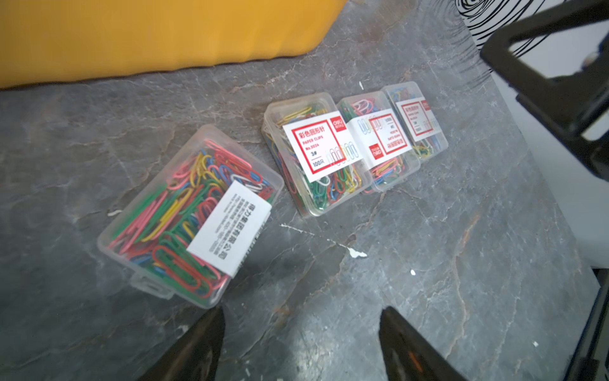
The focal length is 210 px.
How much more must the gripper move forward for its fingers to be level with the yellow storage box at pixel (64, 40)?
3 centimeters
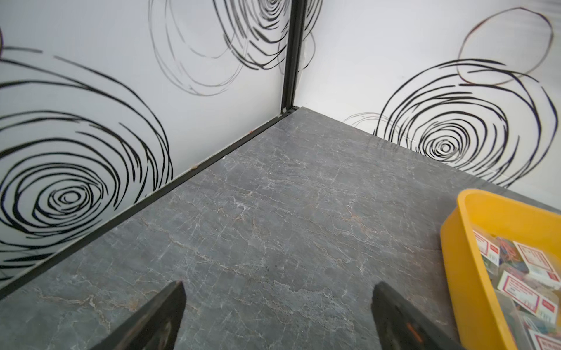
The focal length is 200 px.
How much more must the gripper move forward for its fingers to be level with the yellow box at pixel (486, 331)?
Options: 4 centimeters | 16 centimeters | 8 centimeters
4 centimeters
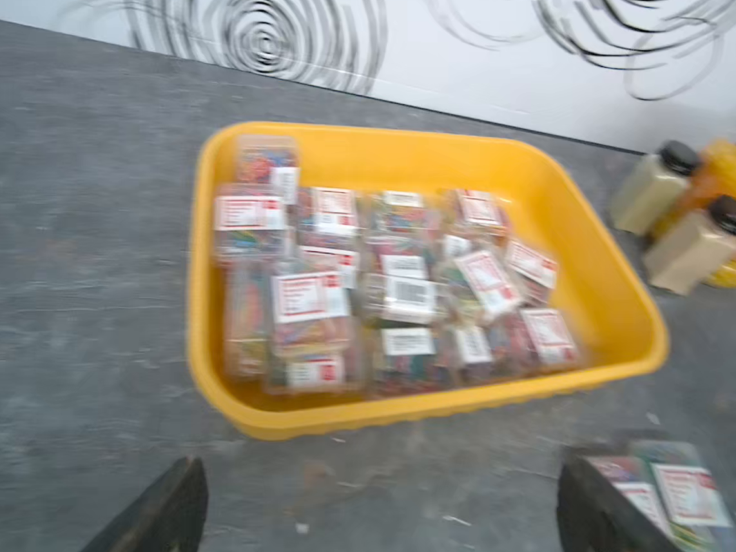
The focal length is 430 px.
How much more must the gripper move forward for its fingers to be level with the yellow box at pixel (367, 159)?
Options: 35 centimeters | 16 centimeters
35 centimeters
